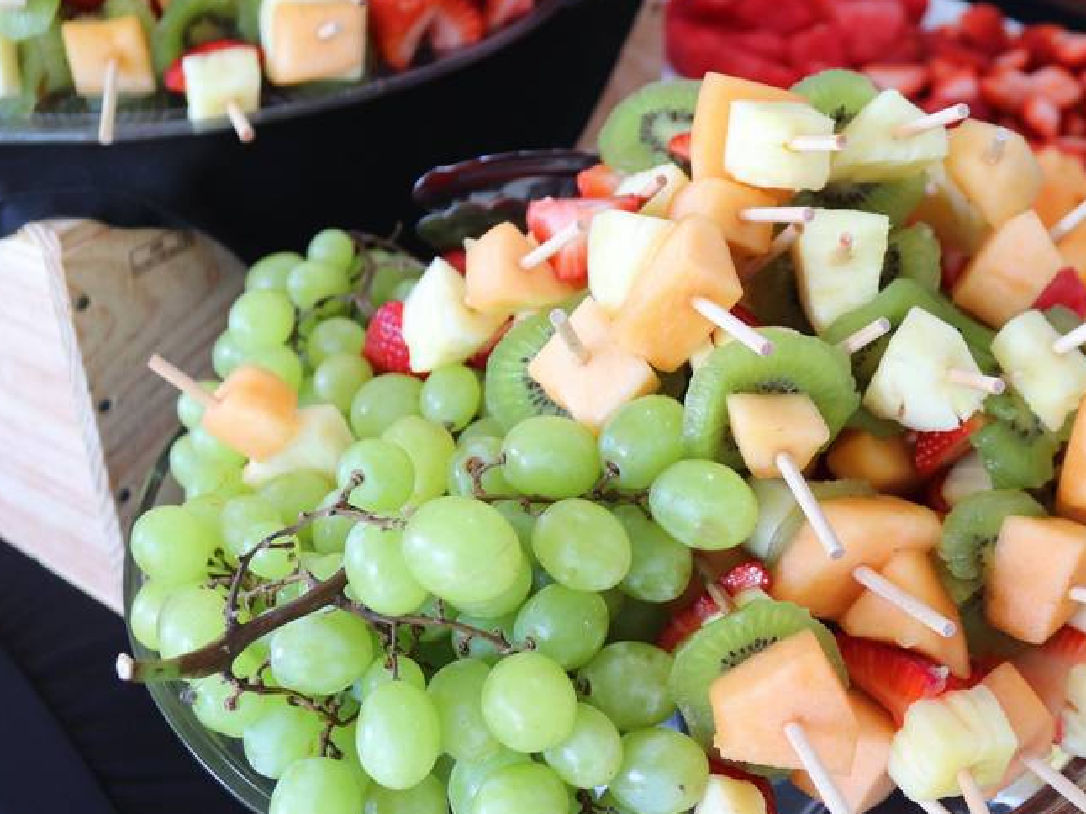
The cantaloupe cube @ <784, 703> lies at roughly 0.408 metres from the camera.
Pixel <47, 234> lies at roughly 0.570 metres from the camera.
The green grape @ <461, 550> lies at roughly 0.402 metres from the camera.
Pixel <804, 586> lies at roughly 0.438 metres from the camera.
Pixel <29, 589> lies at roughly 0.595 metres from the camera.
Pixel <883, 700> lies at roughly 0.436 metres from the camera.
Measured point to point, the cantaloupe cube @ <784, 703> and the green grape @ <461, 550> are 0.075 metres apart.
